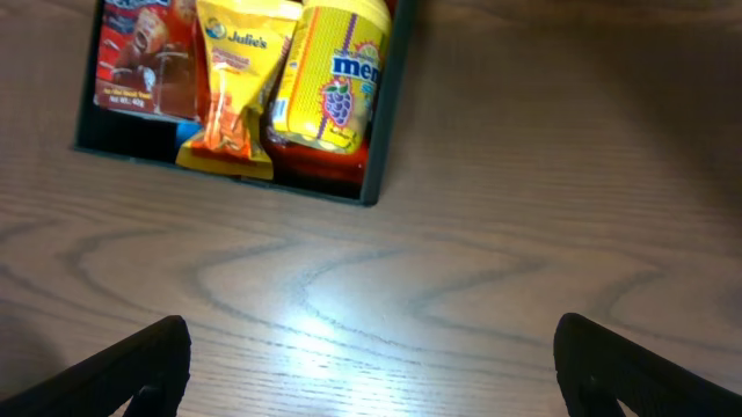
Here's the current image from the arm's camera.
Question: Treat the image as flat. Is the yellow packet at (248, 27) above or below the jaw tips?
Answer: In the image, the yellow packet at (248, 27) is above the jaw tips.

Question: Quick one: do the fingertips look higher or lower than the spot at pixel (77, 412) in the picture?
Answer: In the picture, the fingertips appear higher than the spot at pixel (77, 412).

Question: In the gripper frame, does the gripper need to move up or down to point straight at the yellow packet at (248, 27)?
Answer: In gripper coordinates, the vertical direction toward the yellow packet at (248, 27) is up.

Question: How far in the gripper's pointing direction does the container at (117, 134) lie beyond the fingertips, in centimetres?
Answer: I'd say 19.0 cm.

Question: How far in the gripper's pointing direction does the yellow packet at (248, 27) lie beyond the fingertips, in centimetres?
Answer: I'd say 19.2 cm.

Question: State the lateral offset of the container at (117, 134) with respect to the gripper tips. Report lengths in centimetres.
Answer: 17.9 cm left to line up with the container at (117, 134).

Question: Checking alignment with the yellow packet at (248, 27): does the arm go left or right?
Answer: The answer is left.

